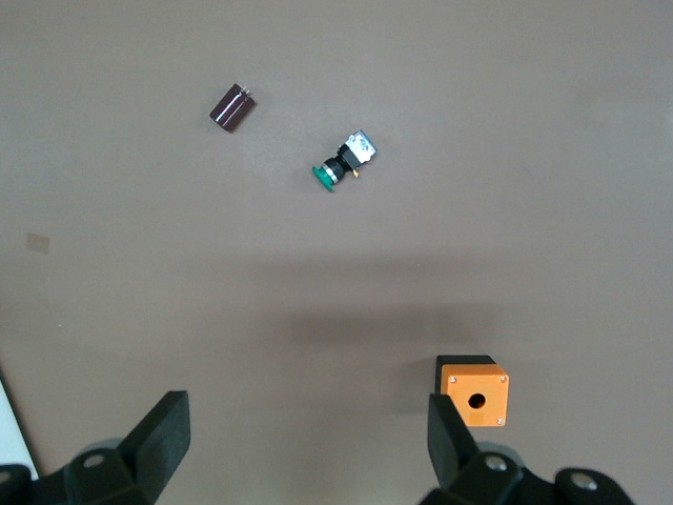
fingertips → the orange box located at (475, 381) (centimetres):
40.4
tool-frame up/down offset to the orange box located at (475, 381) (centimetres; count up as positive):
-14.0
